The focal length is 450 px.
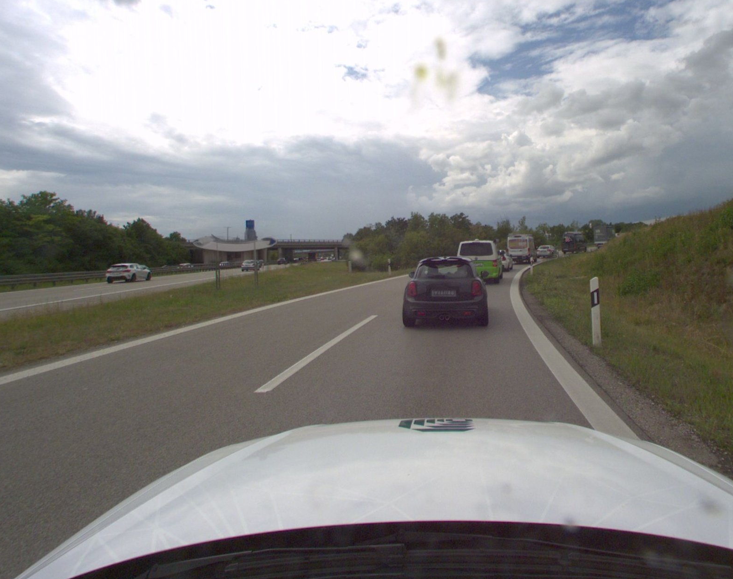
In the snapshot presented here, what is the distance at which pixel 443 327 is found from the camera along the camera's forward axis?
901 centimetres

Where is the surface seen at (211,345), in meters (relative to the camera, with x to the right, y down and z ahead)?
(-2.54, 0.89, 8.19)

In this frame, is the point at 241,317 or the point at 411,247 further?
the point at 411,247

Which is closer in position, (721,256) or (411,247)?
(721,256)

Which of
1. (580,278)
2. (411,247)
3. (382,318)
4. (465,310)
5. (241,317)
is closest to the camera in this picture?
(465,310)

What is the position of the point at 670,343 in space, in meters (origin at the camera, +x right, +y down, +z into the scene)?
(5.20, 0.93, 7.16)

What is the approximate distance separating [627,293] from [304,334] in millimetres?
11062

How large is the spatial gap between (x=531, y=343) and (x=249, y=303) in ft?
32.7

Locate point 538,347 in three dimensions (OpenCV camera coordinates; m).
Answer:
(2.71, 0.90, 6.86)

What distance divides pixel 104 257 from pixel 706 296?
83.6 m

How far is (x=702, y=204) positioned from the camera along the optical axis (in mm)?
17186

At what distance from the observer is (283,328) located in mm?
9613

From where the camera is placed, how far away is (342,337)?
8.42 meters

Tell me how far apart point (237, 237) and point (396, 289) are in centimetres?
967

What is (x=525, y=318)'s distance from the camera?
9.59 metres

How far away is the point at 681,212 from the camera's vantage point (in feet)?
63.7

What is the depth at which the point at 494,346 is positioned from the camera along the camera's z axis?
279 inches

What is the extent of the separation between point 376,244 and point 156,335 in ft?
181

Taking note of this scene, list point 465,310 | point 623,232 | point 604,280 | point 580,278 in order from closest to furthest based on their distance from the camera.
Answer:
point 465,310, point 604,280, point 580,278, point 623,232

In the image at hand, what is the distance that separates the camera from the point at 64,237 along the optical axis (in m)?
71.9

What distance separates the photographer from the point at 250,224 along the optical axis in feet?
78.2

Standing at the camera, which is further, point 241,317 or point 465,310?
point 241,317

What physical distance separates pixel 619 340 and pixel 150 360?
718 cm
